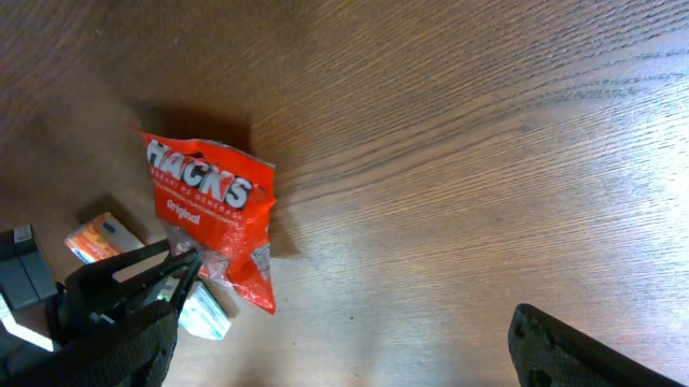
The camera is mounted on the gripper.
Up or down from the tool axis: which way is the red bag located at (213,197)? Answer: down
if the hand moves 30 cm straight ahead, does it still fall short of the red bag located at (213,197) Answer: no
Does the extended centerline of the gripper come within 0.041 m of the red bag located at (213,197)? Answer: no
